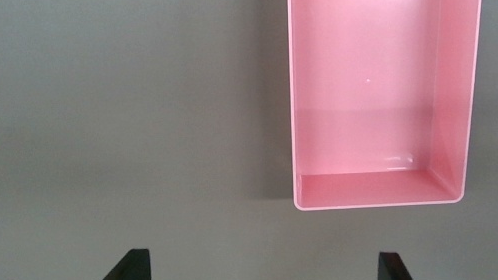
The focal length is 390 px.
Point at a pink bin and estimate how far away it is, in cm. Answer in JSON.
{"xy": [383, 34], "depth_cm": 58.2}
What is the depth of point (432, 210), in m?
0.661
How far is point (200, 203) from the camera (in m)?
0.638
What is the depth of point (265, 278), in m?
0.681
